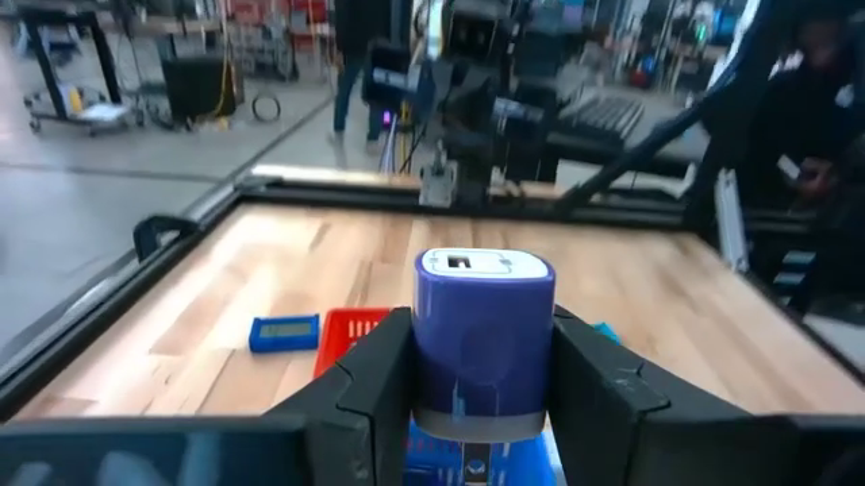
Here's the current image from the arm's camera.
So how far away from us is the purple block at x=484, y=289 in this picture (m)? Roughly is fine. about 0.08 m
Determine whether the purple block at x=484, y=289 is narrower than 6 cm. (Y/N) Y
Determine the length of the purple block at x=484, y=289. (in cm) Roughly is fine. about 4 cm
